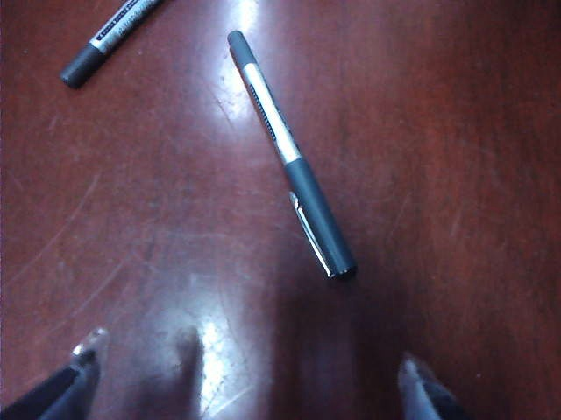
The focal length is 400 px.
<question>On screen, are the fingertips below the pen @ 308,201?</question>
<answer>yes</answer>
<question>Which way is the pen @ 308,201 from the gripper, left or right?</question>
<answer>right</answer>
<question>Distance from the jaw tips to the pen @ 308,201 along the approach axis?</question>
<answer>approximately 9.5cm</answer>
